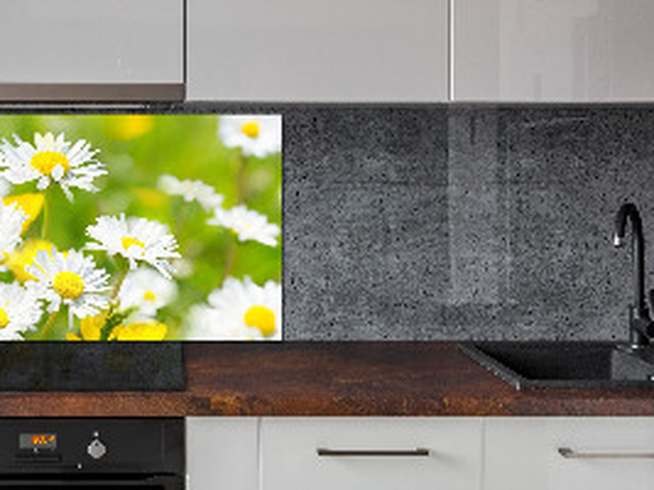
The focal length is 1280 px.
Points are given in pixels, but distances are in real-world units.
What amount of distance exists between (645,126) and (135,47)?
45.9 inches

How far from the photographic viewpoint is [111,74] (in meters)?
2.37

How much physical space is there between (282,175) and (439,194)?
344mm

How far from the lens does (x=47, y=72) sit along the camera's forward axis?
2.35 meters

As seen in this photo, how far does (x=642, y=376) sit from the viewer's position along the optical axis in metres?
2.68

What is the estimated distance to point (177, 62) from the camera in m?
2.38

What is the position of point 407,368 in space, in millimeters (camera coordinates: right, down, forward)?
(150, 233, 2441)

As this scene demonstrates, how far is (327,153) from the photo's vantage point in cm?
280

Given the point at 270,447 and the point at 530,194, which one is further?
the point at 530,194

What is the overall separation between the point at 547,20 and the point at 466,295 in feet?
2.20

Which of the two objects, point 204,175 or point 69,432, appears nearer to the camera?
point 69,432

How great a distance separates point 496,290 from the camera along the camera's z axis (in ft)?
9.38

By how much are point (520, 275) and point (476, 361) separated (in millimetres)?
388

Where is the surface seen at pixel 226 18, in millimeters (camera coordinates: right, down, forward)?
(-187, -423, 2386)

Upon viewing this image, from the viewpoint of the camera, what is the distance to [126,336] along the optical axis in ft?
9.15

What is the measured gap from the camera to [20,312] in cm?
275

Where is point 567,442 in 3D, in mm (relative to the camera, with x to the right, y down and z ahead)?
(394, 326, 2173)

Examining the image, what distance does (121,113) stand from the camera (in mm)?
2745

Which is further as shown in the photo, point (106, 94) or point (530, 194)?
point (530, 194)

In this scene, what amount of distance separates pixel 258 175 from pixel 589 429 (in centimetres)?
96

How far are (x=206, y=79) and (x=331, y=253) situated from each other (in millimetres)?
591
